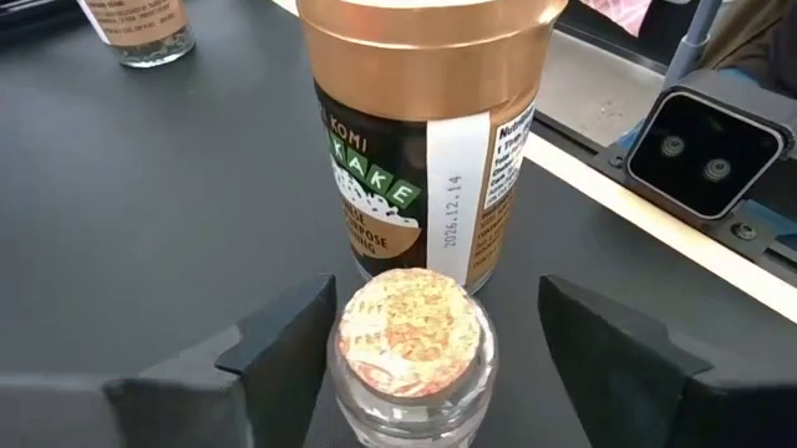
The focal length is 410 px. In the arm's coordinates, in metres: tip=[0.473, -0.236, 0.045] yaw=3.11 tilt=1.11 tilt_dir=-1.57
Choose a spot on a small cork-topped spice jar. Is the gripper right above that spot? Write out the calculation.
Small cork-topped spice jar: pixel (414, 347)
Where the gripper would land: (438, 366)
Offset right in the image ~ -0.006 m
Offset up in the image ~ -0.023 m (measured in the arm's xy plane; from this camera angle, the point appears above the landing spot)
Image right, in the arm's axes = (cos(yaw), sin(yaw)) = (cos(3.11), sin(3.11)) = (-1.000, 0.032)
Image up, in the arm's axes = (-sin(yaw), cos(yaw)) = (-0.032, -1.000)
Move = offset right * image right + offset up * image up = -0.006 * (-1.000, 0.032) + (-0.023) * (-0.032, -1.000) = (0.007, 0.023) m
Goal = tip + move = (0.473, -0.236) + (0.007, 0.023) = (0.480, -0.213) m
Length of the move = sqrt(0.007**2 + 0.023**2) = 0.024 m
Lined up (within 0.02 m)? 0.024 >= 0.02, so no
